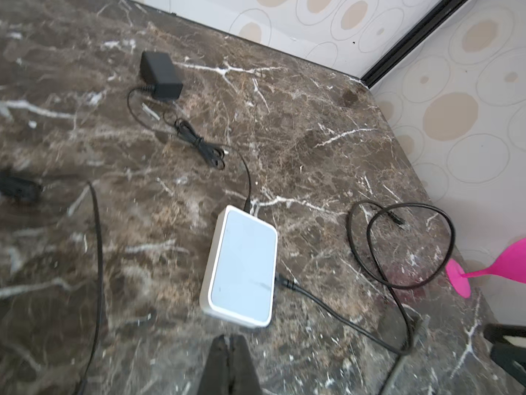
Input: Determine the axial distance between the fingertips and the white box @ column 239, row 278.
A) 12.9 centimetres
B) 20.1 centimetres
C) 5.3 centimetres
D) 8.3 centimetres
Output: A
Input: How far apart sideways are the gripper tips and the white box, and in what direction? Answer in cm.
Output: 1.4 centimetres to the right
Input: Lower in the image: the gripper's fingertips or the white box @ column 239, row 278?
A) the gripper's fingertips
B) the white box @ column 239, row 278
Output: A
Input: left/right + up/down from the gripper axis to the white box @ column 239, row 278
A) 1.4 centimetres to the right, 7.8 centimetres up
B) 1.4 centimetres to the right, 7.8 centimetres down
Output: B
